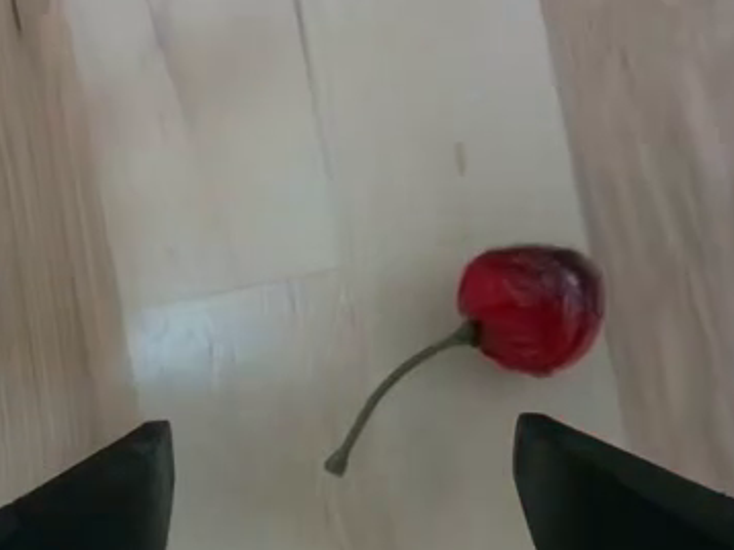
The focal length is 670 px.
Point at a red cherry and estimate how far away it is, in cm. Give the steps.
Pixel: (534, 310)
Endpoints: (460, 309), (603, 309)
Size in the image = 603 − 460 = 143 px
Actual size ≈ 2.4 cm
Distance from the camera = focal length × actual size ÷ size in the image = 670 × 2.4 ÷ 143 = 11.2 cm
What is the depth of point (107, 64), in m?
0.136
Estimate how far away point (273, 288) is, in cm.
13.2
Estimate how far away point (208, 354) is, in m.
0.134
